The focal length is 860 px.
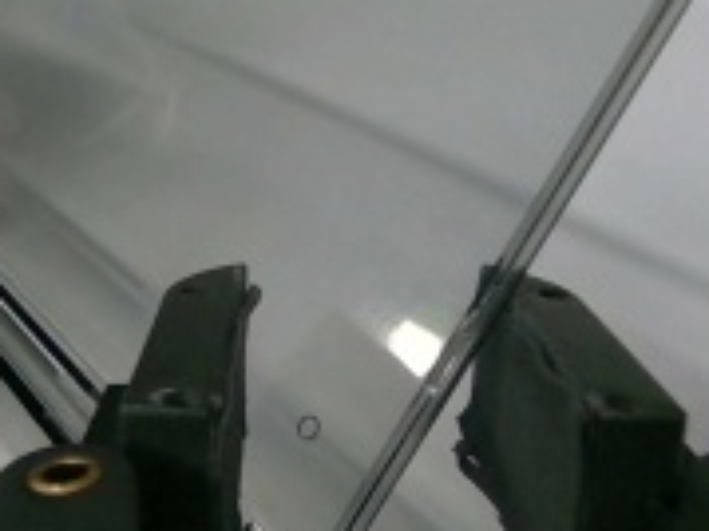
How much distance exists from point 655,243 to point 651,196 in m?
0.012

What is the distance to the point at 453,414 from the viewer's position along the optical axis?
0.155 metres

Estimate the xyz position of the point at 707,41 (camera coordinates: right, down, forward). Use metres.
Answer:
(0.075, -0.048, 0.193)

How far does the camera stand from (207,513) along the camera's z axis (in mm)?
68

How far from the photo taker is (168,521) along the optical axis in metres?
0.067

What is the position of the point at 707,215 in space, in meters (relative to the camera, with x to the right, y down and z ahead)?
(0.065, -0.009, 0.166)

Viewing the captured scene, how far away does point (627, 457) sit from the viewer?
0.069m

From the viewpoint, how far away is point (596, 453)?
0.224 feet

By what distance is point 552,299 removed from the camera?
0.298ft

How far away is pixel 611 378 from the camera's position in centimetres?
7.3

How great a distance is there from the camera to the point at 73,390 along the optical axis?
0.107m

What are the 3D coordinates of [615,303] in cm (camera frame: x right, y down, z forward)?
(4.7, 0.7, 16.0)

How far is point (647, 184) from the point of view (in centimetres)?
17.4
